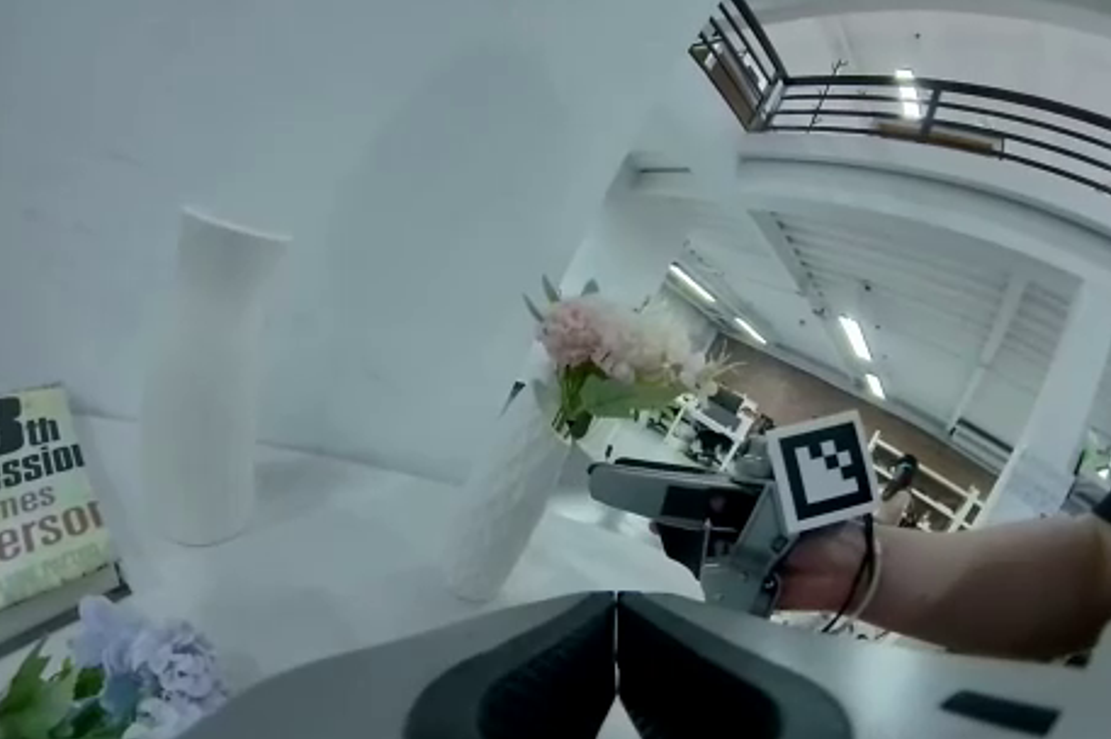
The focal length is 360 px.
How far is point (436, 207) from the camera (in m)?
0.336
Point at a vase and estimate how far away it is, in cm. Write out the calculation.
Position in the image: (499, 506)
Endpoints: (467, 478), (541, 515)
Size in pixels = √((541 − 467)² + (515 − 478)²) = 83 px
True size ≈ 7.0 cm
Depth = focal length × true size / size in pixels = 360 × 7.0 / 83 = 30.4 cm
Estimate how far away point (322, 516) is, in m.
0.295
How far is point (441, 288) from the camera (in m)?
0.378
